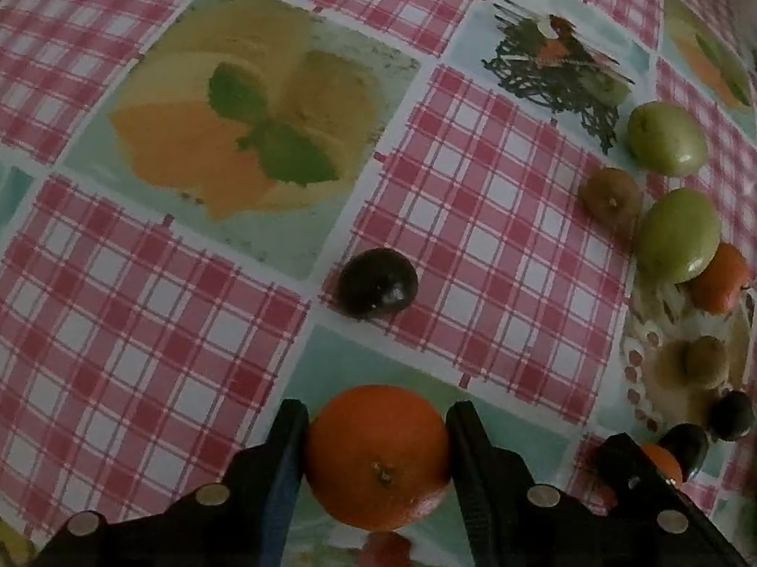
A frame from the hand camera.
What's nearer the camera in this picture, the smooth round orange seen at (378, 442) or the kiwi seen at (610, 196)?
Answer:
The smooth round orange is nearer the lens.
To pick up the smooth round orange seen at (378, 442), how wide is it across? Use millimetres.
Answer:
I'd estimate 34 millimetres.
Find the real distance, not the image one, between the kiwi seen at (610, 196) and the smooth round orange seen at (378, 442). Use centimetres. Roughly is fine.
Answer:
Around 14 centimetres.
